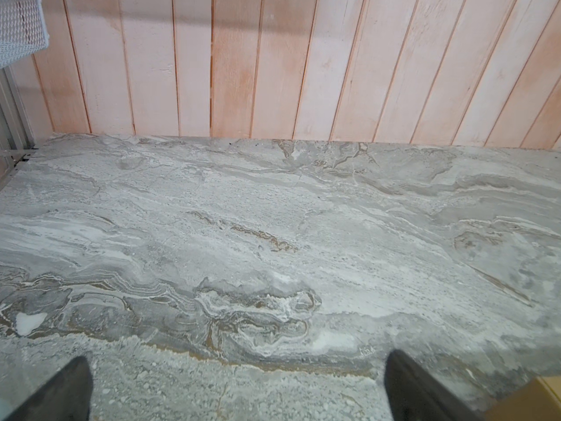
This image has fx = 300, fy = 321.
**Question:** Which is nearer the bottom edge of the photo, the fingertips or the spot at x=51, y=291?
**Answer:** The fingertips are closer to the bottom edge than the spot at x=51, y=291.

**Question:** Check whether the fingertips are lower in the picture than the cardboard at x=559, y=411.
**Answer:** No.

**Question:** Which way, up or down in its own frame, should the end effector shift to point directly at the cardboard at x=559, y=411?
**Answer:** It's down.

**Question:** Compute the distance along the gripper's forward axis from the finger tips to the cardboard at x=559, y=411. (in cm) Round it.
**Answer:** Something like 3 centimetres.

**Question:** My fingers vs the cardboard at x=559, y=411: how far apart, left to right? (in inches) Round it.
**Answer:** About 6 inches right.

